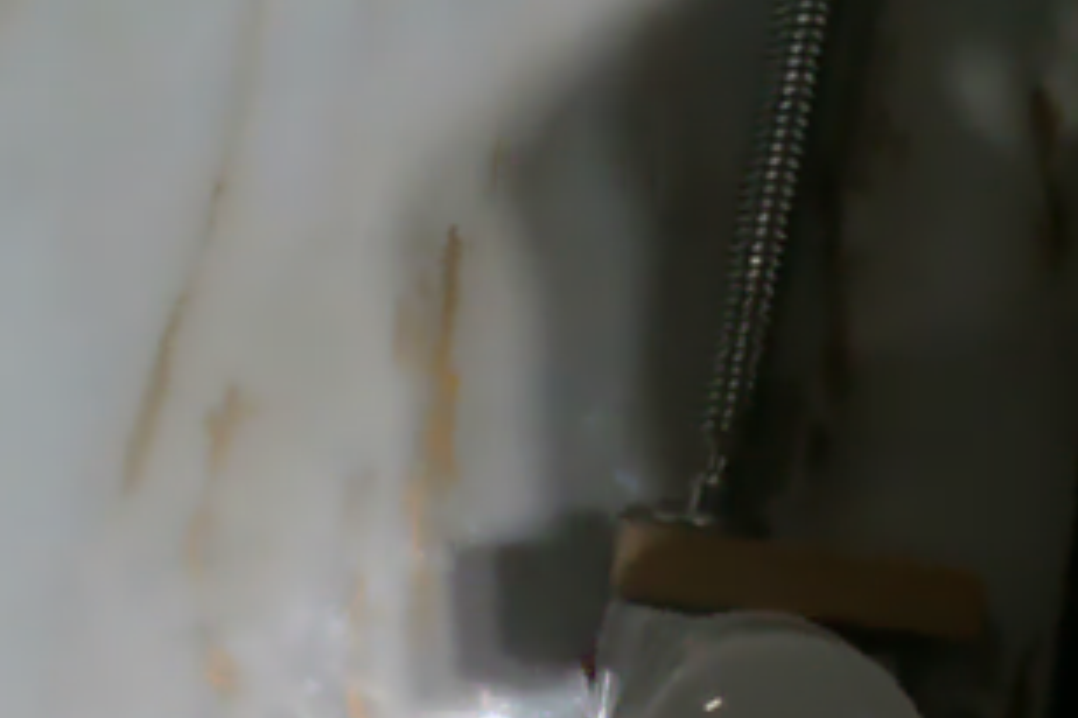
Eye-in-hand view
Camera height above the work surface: 348 mm.
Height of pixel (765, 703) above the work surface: 111 mm.
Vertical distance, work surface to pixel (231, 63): 0 mm.
